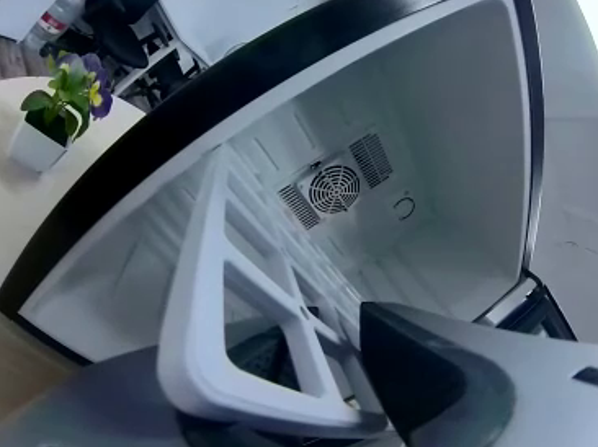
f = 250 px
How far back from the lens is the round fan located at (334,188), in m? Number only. 0.366
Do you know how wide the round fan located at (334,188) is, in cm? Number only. 7.6
